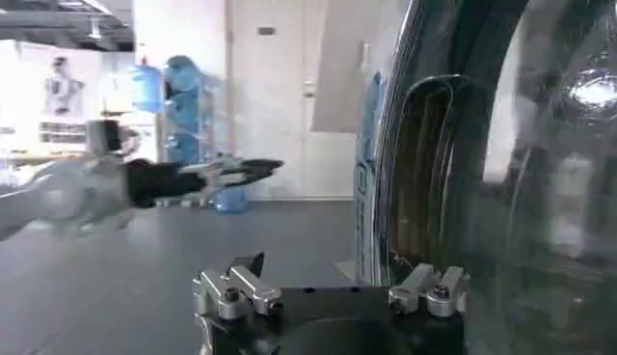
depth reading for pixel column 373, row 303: 13.9cm
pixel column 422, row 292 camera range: 14.1cm
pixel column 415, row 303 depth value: 13.1cm
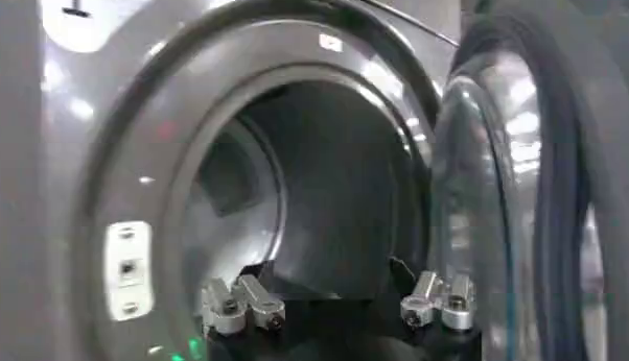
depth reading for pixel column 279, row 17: 38.0cm
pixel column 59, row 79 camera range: 26.0cm
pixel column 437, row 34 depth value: 55.8cm
